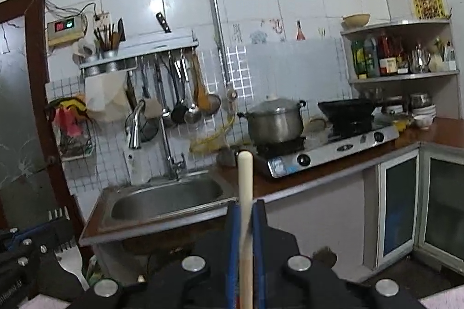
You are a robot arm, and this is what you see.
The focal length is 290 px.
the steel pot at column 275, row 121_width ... 0.237 m
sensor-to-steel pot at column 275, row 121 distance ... 1.191 m
